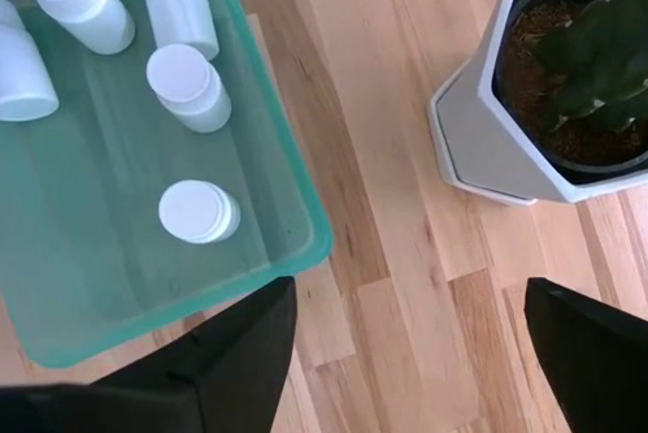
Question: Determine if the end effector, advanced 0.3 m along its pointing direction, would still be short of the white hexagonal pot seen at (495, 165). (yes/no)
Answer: no

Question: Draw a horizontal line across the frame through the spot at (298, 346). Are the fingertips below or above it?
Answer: above

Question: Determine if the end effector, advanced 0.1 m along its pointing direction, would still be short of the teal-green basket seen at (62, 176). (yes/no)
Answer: yes

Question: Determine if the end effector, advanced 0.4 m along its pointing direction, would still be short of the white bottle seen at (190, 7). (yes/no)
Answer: no

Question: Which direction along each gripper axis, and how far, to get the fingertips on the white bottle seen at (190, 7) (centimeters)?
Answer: left 14.0 cm, then up 9.1 cm, then forward 22.2 cm

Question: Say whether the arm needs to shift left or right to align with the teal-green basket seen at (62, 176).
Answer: left

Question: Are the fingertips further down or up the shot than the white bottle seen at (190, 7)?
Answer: down

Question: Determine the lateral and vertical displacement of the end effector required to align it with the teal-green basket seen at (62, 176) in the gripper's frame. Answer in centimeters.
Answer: left 23.8 cm, then down 2.0 cm

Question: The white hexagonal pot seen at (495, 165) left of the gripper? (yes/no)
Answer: no

